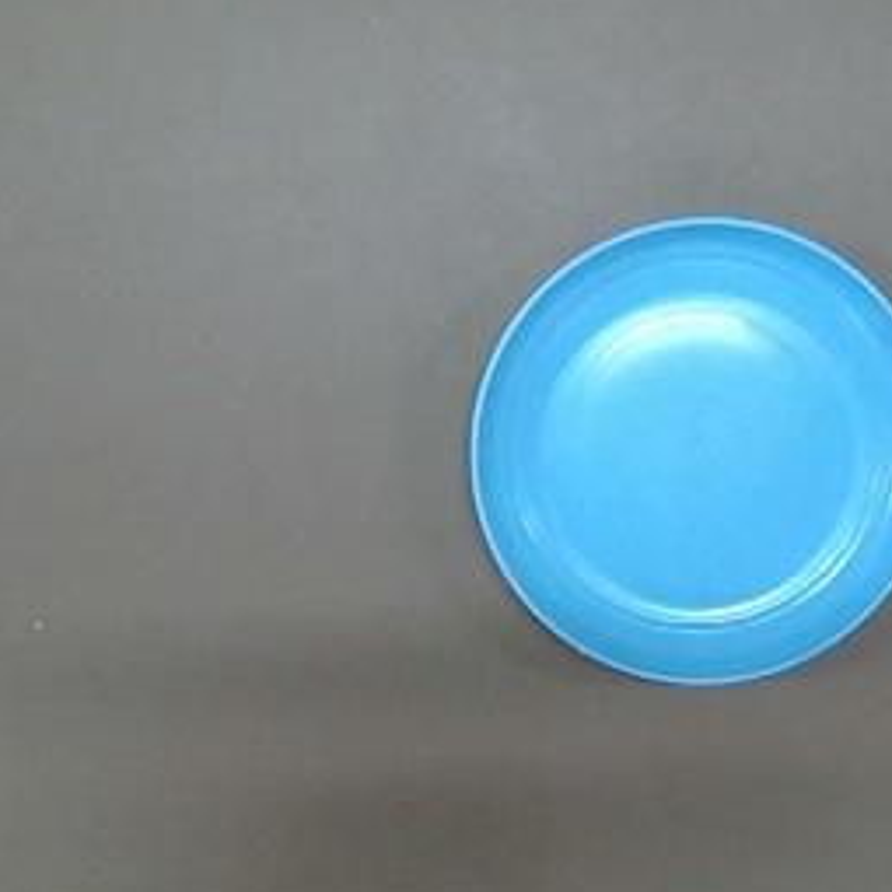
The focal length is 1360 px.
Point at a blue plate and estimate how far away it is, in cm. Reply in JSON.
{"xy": [704, 446], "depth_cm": 58.5}
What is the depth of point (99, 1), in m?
0.575
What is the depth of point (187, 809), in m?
0.611
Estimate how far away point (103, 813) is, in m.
0.611
